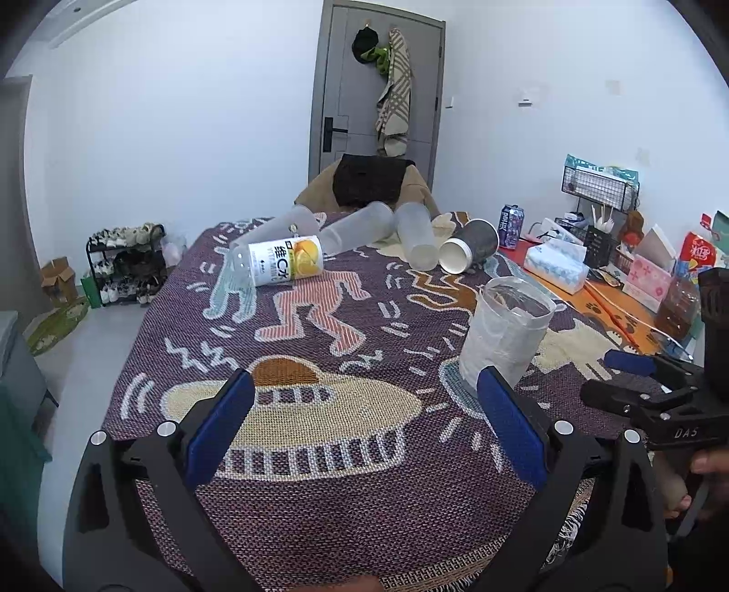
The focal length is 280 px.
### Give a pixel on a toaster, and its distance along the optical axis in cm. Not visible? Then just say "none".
none

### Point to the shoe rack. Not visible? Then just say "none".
(125, 264)

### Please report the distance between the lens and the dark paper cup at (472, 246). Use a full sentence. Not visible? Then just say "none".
Seen from the camera, the dark paper cup at (472, 246) lies at a depth of 46.9 centimetres.

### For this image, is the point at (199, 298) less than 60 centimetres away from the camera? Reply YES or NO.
YES.

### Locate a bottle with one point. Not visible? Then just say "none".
(278, 262)

